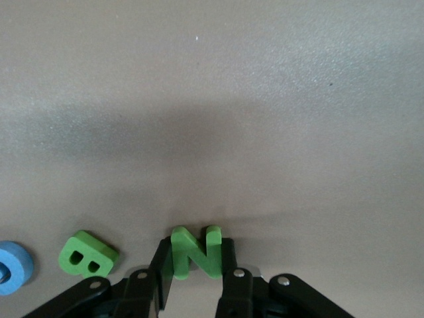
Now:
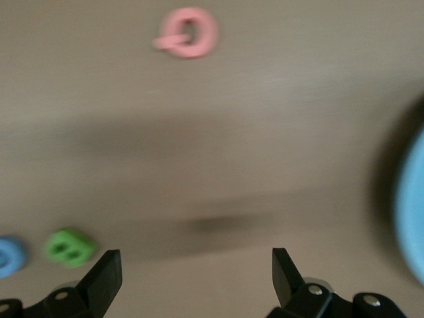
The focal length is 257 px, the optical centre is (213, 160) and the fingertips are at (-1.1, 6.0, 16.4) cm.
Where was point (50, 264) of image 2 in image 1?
[67, 277]
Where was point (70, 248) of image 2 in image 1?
[90, 257]
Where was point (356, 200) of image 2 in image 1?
out of view
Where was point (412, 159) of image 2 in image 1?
out of view
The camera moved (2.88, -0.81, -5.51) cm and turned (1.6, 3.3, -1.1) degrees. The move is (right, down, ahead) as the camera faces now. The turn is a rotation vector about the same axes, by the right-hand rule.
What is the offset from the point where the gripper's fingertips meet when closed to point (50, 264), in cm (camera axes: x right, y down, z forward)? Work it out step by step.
In image 1: (67, 277)
Lens distortion: small
Without the rotation = (67, 277) rotated by (-1.6, -3.3, 1.1) degrees = (42, 287)
Parallax in y = 287 − 264 = 23 px
Pixels from centre = 287 − 160 = 127 px
Depth = (focal length × move down − pixels from centre × move ahead) / parallax = (257 × (-0.81) − 127 × (-5.51)) / 23 = (-208.17 − (-699.77)) / 23 = 491.6 / 23 = 21.4 cm
Right of the camera ≈ -13.7 cm
Down from the camera ≈ 8.8 cm
From the fingertips = (right, down, depth) − fingertips = (-13.7, 8.8, 21.4) − (-1.1, 6.0, 16.4) = (-12.6, 2.8, 5.0) cm
Between the fingers? no
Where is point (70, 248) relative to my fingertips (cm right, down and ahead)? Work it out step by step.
In image 1: (90, 257)
Lens distortion: small
Without the rotation = (90, 257) rotated by (-1.6, -3.3, 1.1) degrees = (68, 266)
Parallax in y = 266 − 248 = 18 px
Pixels from centre = 266 − 160 = 106 px
Depth = (focal length × move down − pixels from centre × move ahead) / parallax = (257 × (-0.81) − 106 × (-5.51)) / 18 = (-208.17 − (-584.06)) / 18 = 375.89 / 18 = 20.9 cm
Right of the camera ≈ -11.7 cm
Down from the camera ≈ 7.3 cm
From the fingertips = (right, down, depth) − fingertips = (-11.7, 7.3, 20.9) − (-1.1, 6.0, 16.4) = (-10.6, 1.3, 4.5) cm
Between the fingers? no
